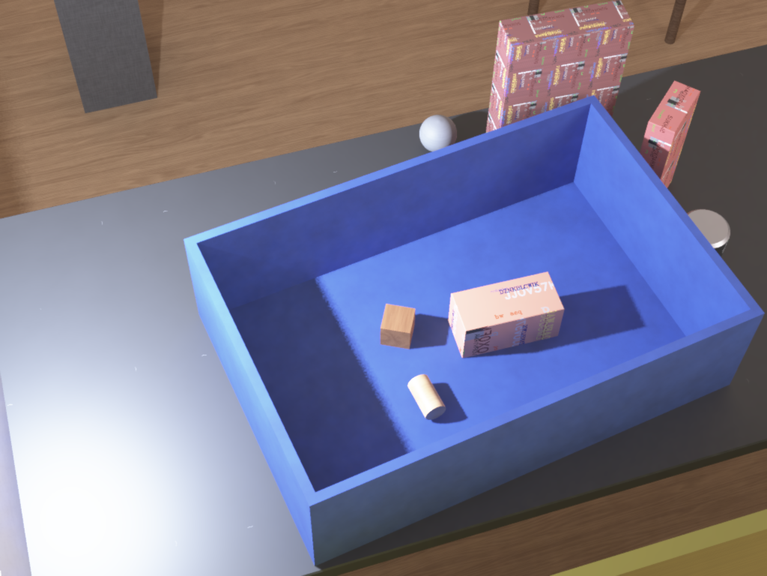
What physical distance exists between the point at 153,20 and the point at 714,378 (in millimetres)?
2194

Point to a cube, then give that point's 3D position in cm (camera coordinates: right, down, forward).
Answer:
(397,326), at (1.8, 5.1, 158.2)

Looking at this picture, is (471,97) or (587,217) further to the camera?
(471,97)

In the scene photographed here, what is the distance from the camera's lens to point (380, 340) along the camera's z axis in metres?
1.605

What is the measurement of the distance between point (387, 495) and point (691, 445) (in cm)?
42.7

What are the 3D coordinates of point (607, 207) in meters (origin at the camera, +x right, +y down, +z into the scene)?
(0.321, -0.115, 1.708)

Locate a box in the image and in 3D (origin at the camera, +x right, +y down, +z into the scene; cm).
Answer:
(669, 130), at (38.0, -20.9, 159.0)

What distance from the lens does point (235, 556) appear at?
4.727 feet

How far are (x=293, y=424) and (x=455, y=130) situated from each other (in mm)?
530

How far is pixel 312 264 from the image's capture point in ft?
5.403

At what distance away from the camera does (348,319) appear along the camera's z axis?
1636mm

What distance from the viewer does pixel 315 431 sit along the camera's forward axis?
153.6cm

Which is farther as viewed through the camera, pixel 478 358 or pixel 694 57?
pixel 694 57

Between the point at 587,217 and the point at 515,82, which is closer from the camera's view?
the point at 515,82

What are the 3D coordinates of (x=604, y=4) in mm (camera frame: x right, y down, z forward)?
(295, -379, 1596)

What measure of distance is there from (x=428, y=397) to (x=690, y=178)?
1.867 ft

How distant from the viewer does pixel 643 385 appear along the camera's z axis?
1454 millimetres

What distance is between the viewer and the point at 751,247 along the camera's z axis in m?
1.719

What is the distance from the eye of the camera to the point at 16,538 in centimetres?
138.3
